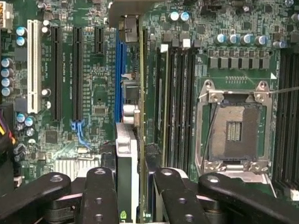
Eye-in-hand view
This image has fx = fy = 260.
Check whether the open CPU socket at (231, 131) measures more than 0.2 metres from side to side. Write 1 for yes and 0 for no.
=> 0
